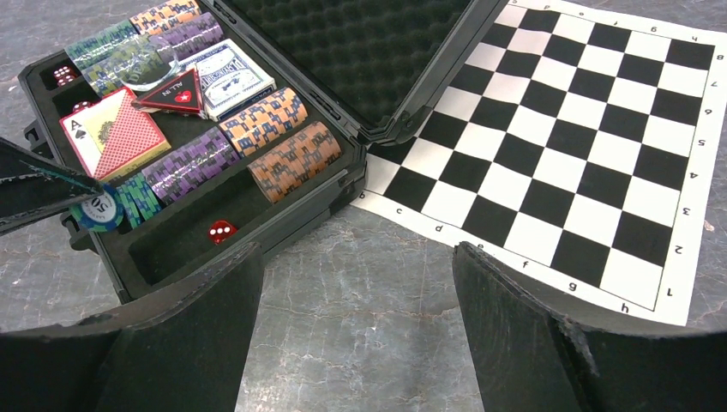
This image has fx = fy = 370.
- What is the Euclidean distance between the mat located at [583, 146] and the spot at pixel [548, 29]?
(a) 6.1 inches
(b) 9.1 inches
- (a) 6.1 inches
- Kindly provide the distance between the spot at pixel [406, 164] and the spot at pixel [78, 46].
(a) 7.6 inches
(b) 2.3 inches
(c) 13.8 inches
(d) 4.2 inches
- (c) 13.8 inches
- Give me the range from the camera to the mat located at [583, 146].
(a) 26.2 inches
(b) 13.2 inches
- (b) 13.2 inches
